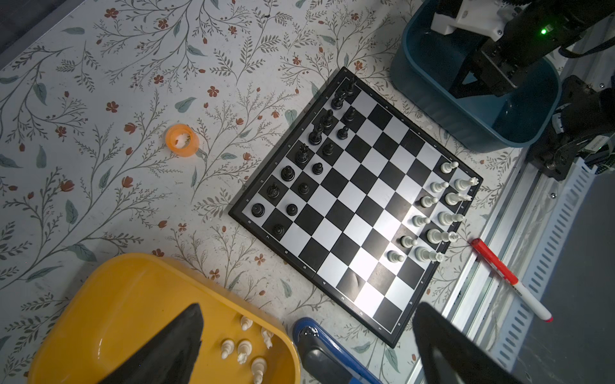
Query: what in-plane offset gets the end effector aligned with the teal oblong plastic tray at 421,56 in the wrist cam view
[millimeters] Just the number. Positive means right and down.
Result: [208, -117]
Query: 300 mm forward along the gripper axis — would that still leave it short of the board at 359,205?
Result: no
Query: How far are the gripper fingertips from the yellow tray at 139,290? [millimeters] Just the number.
Result: 292
Query: Looking down the gripper's axis, how far ahead of the tips is the teal oblong plastic tray at 421,56? [millimeters] Just the number.
Result: 379
Query: Where along the depth axis is the white chessman at 462,184, counting from the camera? [millimeters] Just the number.
Result: 332
